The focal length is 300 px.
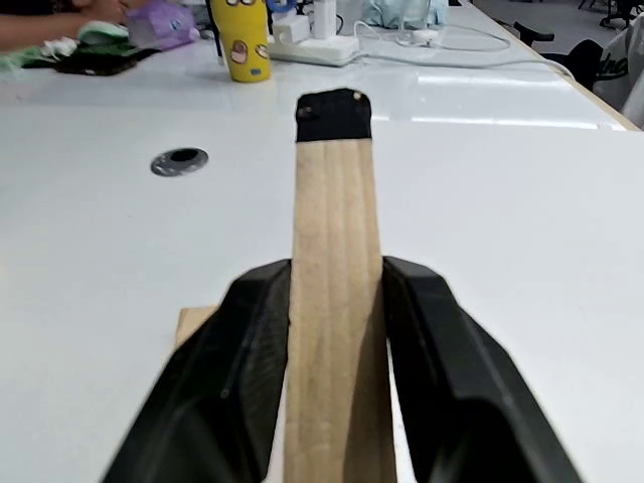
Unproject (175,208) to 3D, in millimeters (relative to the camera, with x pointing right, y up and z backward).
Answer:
(-139, 43, -278)

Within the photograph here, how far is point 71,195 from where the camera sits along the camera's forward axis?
0.30 metres

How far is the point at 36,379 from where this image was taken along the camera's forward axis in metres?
0.17

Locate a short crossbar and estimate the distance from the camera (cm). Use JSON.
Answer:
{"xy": [338, 252], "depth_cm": 9.3}

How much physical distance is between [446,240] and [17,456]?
285 mm

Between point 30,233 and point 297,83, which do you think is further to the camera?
point 297,83

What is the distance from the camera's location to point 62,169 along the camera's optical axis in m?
0.33

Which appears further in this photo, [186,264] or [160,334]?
[186,264]

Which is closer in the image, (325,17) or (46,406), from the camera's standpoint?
(46,406)

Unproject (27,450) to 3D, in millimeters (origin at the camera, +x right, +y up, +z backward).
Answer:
(-146, -94, -144)

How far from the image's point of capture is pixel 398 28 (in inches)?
29.78

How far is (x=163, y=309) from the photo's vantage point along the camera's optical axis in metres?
0.20

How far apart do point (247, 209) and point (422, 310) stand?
0.24m

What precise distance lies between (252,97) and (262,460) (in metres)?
0.51

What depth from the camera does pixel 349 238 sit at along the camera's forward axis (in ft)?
0.31

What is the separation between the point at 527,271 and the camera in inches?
8.60

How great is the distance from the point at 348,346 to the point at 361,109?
81 millimetres

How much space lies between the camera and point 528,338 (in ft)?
0.60
